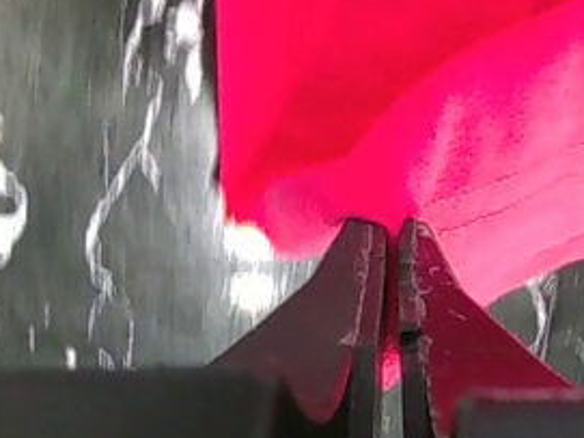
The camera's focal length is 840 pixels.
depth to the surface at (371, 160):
15.1 cm.
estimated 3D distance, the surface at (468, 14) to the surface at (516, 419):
24.9 cm.
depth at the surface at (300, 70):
26.8 cm.
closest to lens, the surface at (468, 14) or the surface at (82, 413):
The surface at (82, 413).
